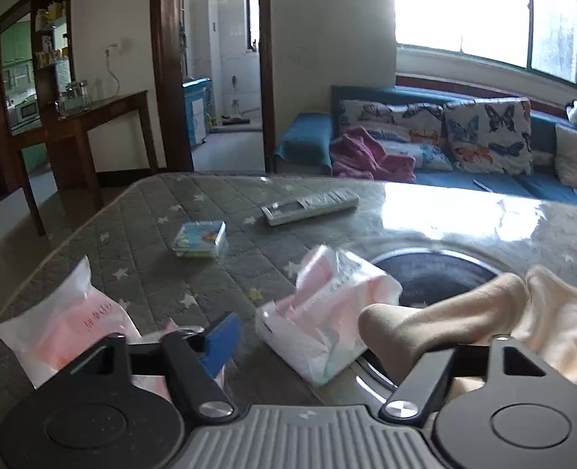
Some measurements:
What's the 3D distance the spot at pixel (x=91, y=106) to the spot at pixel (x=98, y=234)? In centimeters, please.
171.1 cm.
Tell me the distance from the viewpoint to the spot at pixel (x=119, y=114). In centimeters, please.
172.2 cm.
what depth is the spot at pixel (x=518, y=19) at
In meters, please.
1.689 m.
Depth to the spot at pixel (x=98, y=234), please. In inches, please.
18.7 in.
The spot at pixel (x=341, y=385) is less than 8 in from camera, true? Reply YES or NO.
NO.
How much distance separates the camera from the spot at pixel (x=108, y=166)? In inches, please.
89.5 in.
